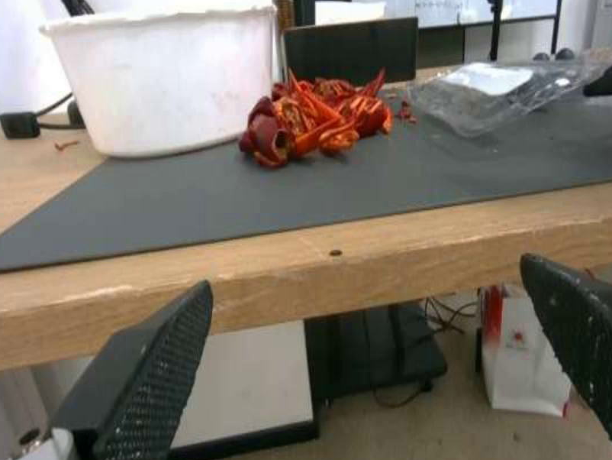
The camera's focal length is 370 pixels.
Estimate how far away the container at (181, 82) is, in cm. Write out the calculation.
Actual size ≈ 18.5 cm
Edge pixels: (71, 87), (271, 78)
Apparent size = √((271 - 71)² + (87 - 78)²) = 200 px
Distance from the camera = focal length · actual size / apparent size = 370 · 18.5 / 200 = 34.2 cm
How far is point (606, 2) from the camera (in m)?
2.651
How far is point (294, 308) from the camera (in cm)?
17.1
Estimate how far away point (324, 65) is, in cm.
62.2
